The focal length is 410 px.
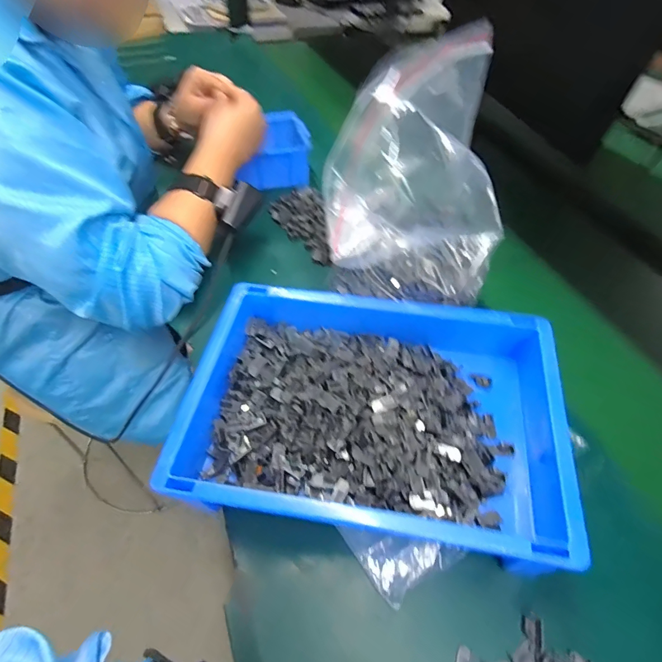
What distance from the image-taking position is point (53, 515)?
3.286 ft

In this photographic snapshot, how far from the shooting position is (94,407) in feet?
2.06

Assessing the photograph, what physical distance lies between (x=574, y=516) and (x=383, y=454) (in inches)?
5.39

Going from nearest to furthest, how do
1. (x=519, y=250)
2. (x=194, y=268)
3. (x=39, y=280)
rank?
(x=39, y=280) < (x=194, y=268) < (x=519, y=250)

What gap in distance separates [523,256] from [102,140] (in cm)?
63.8

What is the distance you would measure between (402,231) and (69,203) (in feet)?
1.02

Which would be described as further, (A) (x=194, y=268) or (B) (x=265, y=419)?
(A) (x=194, y=268)

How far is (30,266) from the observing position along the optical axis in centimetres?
40.0

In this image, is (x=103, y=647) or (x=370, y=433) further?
(x=370, y=433)

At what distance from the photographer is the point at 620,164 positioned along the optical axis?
0.83m

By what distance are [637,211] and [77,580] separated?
1.46m

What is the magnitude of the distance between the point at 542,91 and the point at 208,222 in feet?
1.76

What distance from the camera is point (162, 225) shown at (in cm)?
45.8

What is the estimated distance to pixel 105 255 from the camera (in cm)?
41.0

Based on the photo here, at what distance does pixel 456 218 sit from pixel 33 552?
1.18 metres

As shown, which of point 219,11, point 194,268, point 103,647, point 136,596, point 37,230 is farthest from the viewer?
point 219,11

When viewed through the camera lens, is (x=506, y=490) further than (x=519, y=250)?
No

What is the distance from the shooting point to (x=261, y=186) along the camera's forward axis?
623 millimetres

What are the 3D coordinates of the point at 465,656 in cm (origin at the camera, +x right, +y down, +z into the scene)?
(9.3, 22.6, 28.3)

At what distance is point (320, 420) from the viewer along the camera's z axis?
0.36m

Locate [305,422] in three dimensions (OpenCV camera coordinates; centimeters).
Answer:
(-2.3, 8.2, 36.2)

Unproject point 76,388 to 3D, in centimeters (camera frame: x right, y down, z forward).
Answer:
(-37.5, 8.5, 60.1)

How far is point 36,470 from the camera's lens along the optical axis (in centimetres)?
106.1
